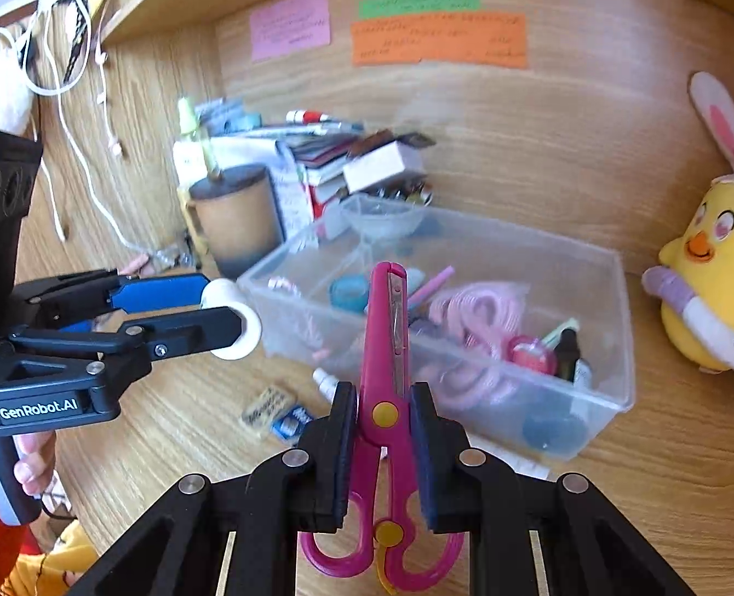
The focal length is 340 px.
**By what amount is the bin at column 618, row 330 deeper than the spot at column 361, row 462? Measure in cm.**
6.7 cm

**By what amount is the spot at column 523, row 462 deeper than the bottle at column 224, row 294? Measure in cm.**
2.4 cm

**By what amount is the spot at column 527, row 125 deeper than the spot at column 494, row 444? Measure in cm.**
11.6 cm

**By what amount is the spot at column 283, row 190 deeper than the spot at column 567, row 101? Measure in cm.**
11.7 cm

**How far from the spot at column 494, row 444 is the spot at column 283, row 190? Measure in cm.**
33.8 cm

